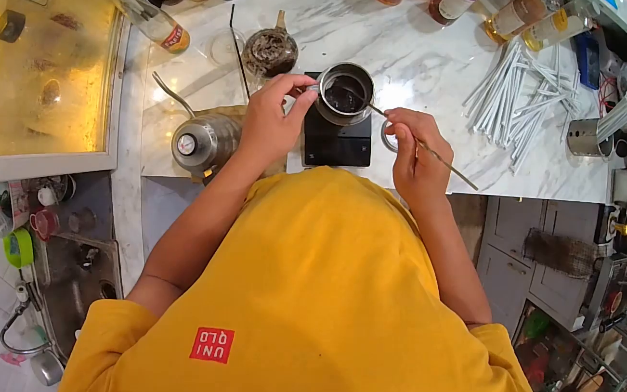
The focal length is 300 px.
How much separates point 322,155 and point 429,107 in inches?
26.52

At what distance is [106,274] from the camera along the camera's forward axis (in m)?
0.810

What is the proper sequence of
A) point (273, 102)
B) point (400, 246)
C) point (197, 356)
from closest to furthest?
point (197, 356) → point (400, 246) → point (273, 102)

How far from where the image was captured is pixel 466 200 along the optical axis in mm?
1350

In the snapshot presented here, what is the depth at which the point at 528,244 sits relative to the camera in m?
0.994

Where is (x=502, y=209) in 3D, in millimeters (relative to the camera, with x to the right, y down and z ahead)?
(948, 71, 1255)

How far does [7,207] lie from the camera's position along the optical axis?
0.503 meters

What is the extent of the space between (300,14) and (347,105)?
0.275 m

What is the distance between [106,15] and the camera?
1.509 feet

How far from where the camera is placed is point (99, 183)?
0.575m

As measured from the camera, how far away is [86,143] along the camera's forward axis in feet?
1.494

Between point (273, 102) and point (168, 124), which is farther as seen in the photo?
point (168, 124)

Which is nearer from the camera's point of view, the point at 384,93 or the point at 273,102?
the point at 273,102

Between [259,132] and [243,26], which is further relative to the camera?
[243,26]

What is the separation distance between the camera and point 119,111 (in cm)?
55.7

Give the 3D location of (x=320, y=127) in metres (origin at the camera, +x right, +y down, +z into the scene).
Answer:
(0.029, -0.269, 1.153)

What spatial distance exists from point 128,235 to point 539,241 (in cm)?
142.8

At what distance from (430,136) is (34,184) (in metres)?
0.922

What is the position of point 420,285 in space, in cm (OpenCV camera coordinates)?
(10.2, 8.3, 25.7)

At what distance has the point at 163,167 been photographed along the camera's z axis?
0.590 meters

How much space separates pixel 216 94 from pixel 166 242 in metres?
0.342

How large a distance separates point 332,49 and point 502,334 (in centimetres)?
57.7

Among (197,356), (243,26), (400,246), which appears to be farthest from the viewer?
(243,26)
